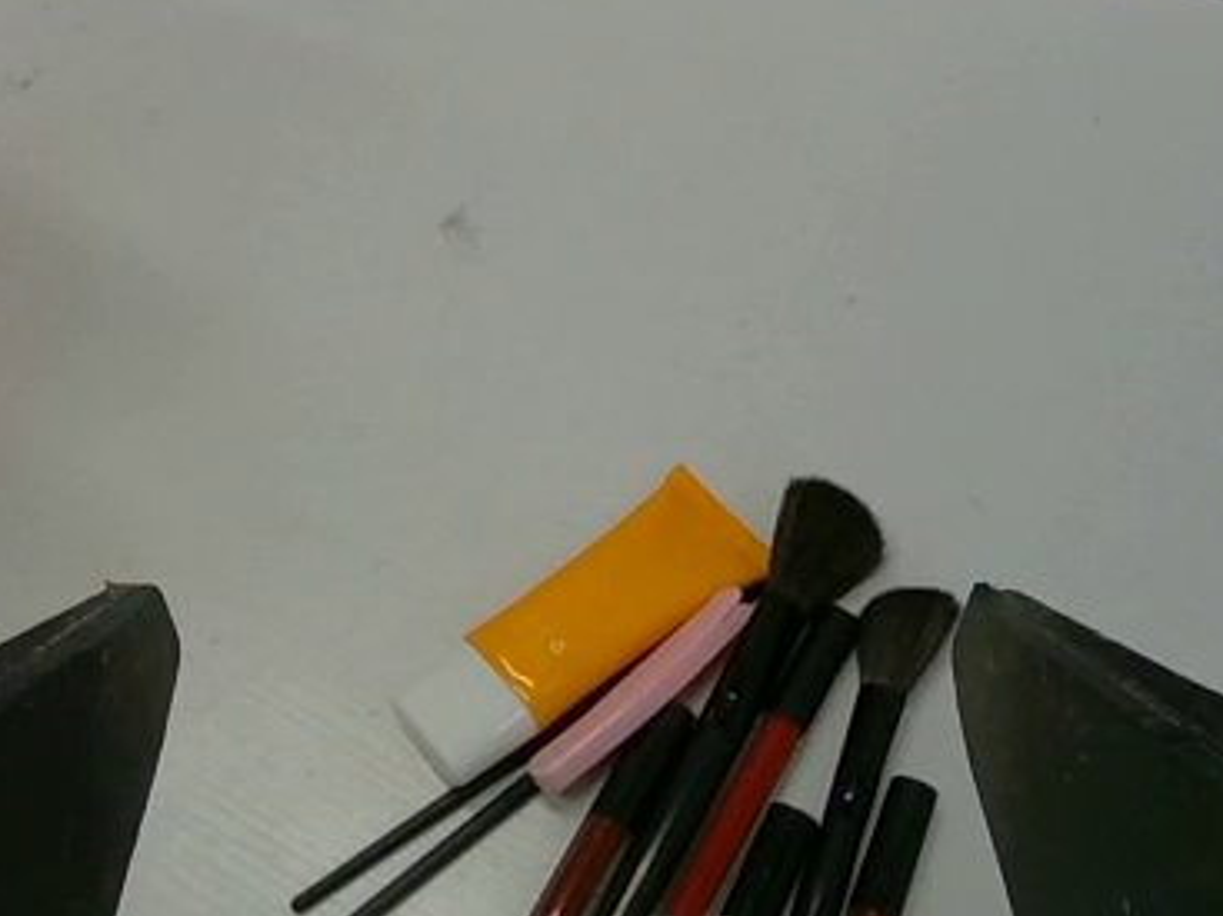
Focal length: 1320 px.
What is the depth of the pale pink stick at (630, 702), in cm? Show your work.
Actual span ≈ 7.5 cm
Edge pixels: (541, 784), (741, 603)
Apparent span = √((741 − 541)² + (784 − 603)²) = 270 px
Distance = focal length × actual span / apparent span = 1320 × 7.5 / 270 = 36.7 cm
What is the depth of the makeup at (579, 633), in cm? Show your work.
Actual span ≈ 11.6 cm
Edge pixels: (427, 755), (730, 514)
Apparent span = √((730 − 427)² + (755 − 514)²) = 387 px
Distance = focal length × actual span / apparent span = 1320 × 11.6 / 387 = 39.6 cm
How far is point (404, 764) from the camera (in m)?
0.367
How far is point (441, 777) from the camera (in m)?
0.364
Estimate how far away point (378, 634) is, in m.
0.387
